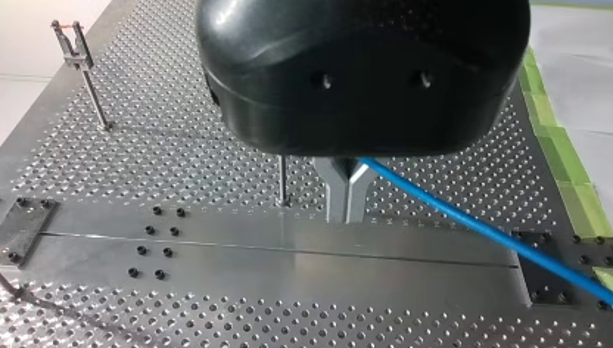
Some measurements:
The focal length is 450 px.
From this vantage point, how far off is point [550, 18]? approximately 0.957 m
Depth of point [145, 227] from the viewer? approximately 0.554 m
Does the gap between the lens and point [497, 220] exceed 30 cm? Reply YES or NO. YES
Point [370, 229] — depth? approximately 0.563 m
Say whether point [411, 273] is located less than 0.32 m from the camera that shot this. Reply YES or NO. NO
